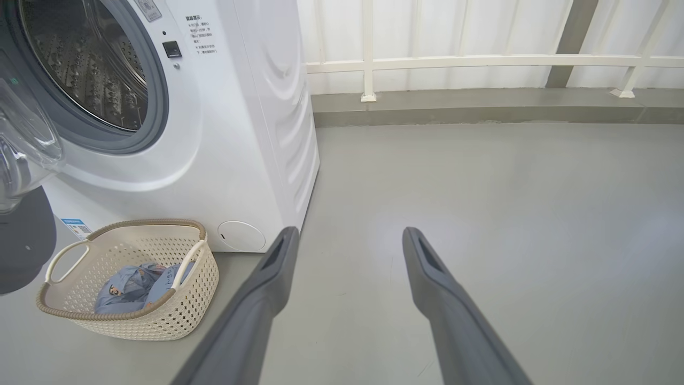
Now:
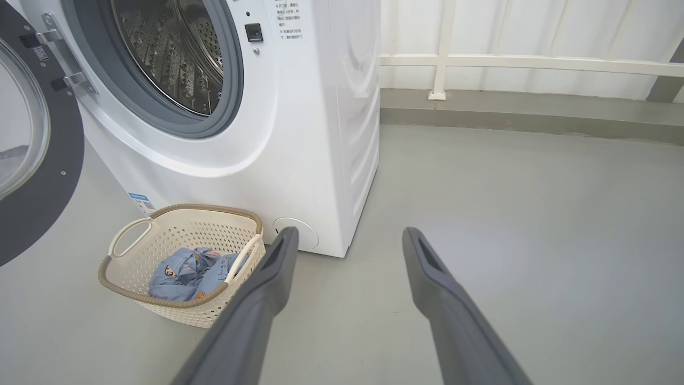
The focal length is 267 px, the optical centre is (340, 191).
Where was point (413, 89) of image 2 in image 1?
[348, 93]
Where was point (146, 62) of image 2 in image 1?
[67, 83]
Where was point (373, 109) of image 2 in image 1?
[305, 113]
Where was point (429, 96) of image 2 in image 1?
[362, 99]
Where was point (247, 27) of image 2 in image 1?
[164, 44]
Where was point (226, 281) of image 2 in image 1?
[173, 287]
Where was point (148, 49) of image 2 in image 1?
[69, 70]
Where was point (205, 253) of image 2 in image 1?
[150, 268]
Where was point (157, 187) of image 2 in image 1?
[92, 208]
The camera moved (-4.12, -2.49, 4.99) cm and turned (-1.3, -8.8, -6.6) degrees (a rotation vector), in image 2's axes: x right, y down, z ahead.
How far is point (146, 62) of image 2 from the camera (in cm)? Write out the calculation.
In image 1: (67, 83)
Lens distortion: too large to triangulate
Depth ≈ 53.9 cm
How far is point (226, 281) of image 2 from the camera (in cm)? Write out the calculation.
In image 1: (173, 287)
Lens distortion: small
Corrected for the turn = (173, 287) rotated by (1.3, 8.8, 6.6) degrees = (218, 257)
Disparity in y = 257 - 281 = -24 px
Pixels from centre = 257 - 191 = 66 px
Depth = (focal length · move down - pixels from centre · move ahead) / disparity = (267 · (-2.49) - 66 · 4.99) / (-24) = (-664.83 - 329.34) / (-24) = -994.17 / (-24) = 41.4 cm
